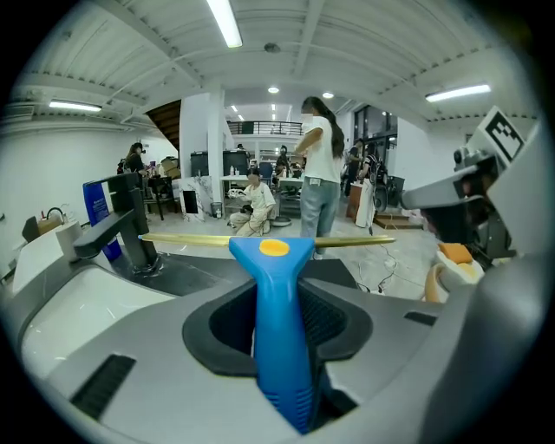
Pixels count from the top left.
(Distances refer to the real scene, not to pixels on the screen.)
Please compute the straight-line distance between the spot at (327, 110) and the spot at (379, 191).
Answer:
1.88 m
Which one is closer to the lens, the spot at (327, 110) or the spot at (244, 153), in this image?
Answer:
the spot at (327, 110)
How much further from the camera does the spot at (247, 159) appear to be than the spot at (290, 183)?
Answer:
0.38 m
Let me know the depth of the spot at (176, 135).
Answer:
2.93 m
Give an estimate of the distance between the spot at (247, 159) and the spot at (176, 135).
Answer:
2.68 m
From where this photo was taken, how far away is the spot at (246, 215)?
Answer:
1.79 m
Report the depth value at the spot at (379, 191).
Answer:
1.95 m
